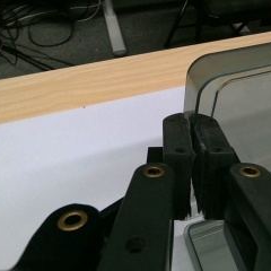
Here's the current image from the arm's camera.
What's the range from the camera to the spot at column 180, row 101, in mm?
288mm
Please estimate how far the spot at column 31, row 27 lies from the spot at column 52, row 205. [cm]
153.5cm
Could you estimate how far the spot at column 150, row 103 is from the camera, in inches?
11.4in
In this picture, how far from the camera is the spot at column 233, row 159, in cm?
7.5cm
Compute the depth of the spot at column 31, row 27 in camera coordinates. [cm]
150.5cm
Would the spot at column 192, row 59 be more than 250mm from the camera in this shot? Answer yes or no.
Yes
